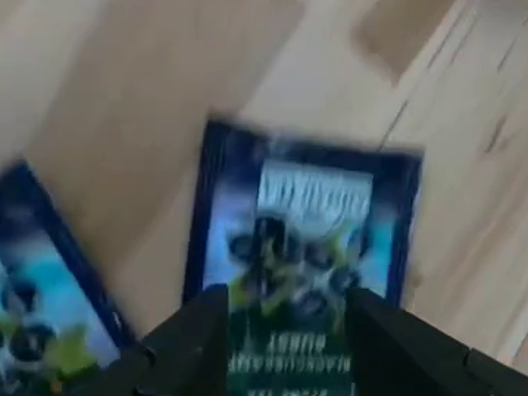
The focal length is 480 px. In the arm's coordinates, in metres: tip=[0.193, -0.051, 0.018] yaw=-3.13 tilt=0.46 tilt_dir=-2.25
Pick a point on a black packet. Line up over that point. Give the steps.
Black packet: at (305, 255)
Spot straight below the gripper: (271, 300)
Error right in the image ≈ 0.009 m
Error up in the image ≈ 0.012 m
Image right, in the arm's axes = (cos(yaw), sin(yaw)) = (cos(-3.13), sin(-3.13)) = (-1.000, -0.012)
Image up, in the arm's axes = (-sin(yaw), cos(yaw)) = (0.012, -1.000)
Move = error right × image right + error up × image up = 0.009 × (-1.000, -0.012) + 0.012 × (0.012, -1.000) = (-0.009, -0.012) m
New position = tip + move = (0.193, -0.051) + (-0.009, -0.012) = (0.184, -0.063) m
Length of the move = √((-0.009)² + (-0.012)²) = 0.015 m
Already lined up (within 0.02 m)? 0.015 < 0.02, so yes
